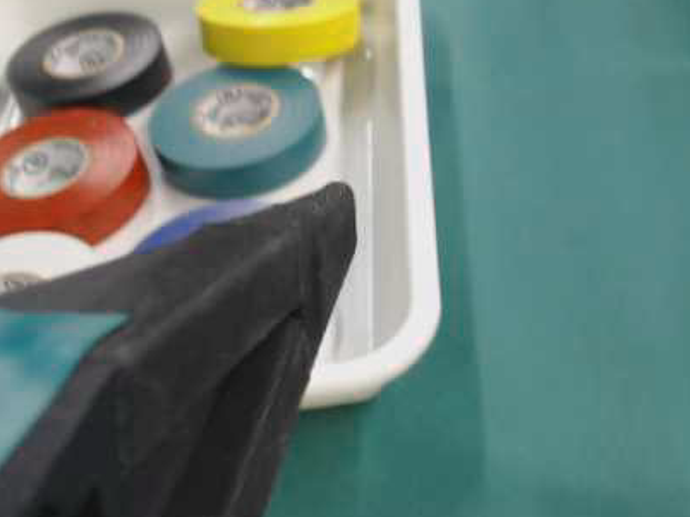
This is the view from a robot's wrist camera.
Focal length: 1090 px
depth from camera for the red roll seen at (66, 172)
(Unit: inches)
17.6 in.

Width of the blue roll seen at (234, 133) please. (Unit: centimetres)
7.0 cm.

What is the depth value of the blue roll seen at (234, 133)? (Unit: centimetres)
47.5 cm.

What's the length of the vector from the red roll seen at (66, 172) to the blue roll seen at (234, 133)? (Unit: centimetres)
7.0 cm.

